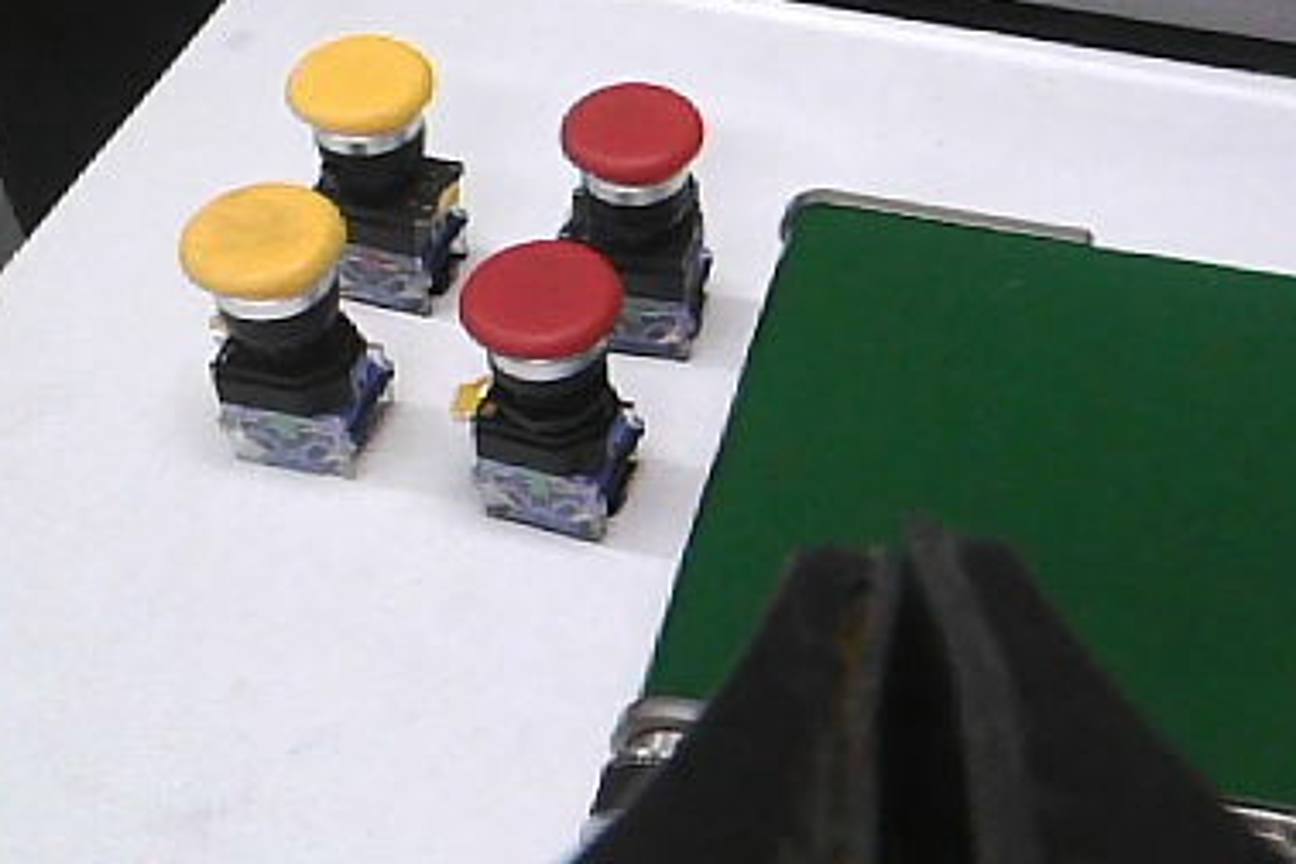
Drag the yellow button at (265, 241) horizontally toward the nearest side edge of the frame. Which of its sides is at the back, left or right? right
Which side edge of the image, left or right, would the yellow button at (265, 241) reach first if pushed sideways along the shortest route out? left
